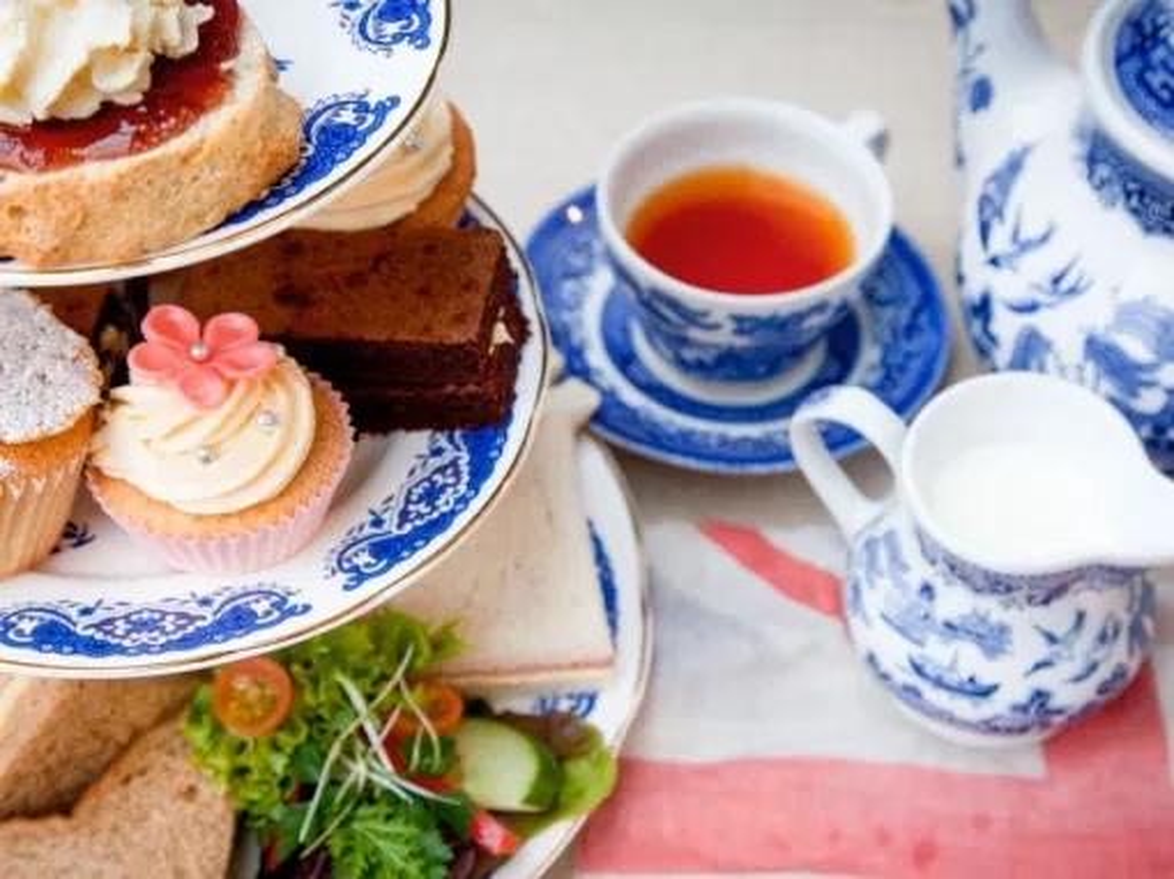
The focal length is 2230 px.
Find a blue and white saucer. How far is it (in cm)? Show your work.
Position in the image: (730, 415)
Endpoints: (555, 341), (942, 373)
Size in pixels = √((942 - 555)² + (373 - 341)²) = 388 px
Actual size ≈ 12.8 cm
Depth = focal length · actual size / size in pixels = 2230 · 12.8 / 388 = 73.6 cm
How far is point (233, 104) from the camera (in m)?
0.511
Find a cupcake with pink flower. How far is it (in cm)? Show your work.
Position in the image: (219, 445)
Endpoints: (143, 320), (286, 558)
Size in pixels = √((286 - 143)² + (558 - 320)²) = 278 px
Actual size ≈ 7.1 cm
Depth = focal length · actual size / size in pixels = 2230 · 7.1 / 278 = 57.0 cm
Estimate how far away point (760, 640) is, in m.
0.690
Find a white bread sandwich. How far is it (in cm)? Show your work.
Position in the image: (528, 574)
Endpoints: (498, 691), (572, 380)
Size in pixels = √((572 - 498)² + (691 - 380)²) = 320 px
Actual size ≈ 9.6 cm
Depth = focal length · actual size / size in pixels = 2230 · 9.6 / 320 = 66.9 cm
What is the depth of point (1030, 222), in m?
0.643
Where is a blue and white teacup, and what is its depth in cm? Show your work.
Position in the image: (770, 148)
Endpoints: (675, 369), (806, 111)
Size in pixels = √((806 - 675)² + (369 - 111)²) = 289 px
Actual size ≈ 9.2 cm
Depth = focal length · actual size / size in pixels = 2230 · 9.2 / 289 = 71.0 cm
